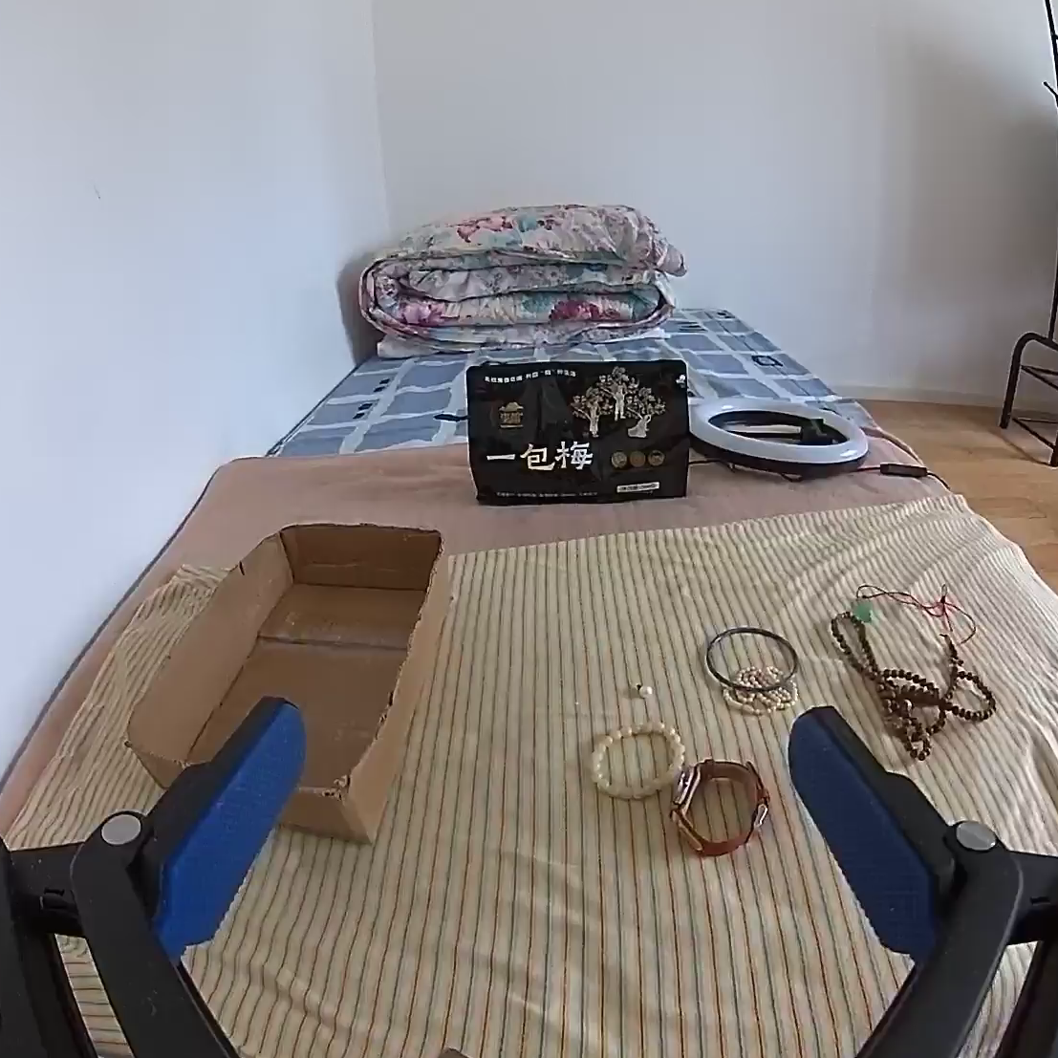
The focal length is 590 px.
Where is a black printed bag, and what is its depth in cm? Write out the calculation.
Location: (579, 430)
Opposite edges: (468, 434), (689, 428)
Size in the image = √((689 - 468)² + (434 - 428)²) = 221 px
True size ≈ 23.8 cm
Depth = focal length × true size / size in the image = 590 × 23.8 / 221 = 63.5 cm
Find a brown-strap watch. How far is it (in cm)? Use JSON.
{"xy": [721, 805], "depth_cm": 31.9}
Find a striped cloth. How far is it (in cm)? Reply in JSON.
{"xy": [536, 941], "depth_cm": 25.6}
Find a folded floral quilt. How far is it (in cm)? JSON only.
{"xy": [517, 268], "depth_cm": 123.7}
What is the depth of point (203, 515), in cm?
66.9
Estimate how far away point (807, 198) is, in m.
1.50
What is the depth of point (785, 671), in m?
0.41
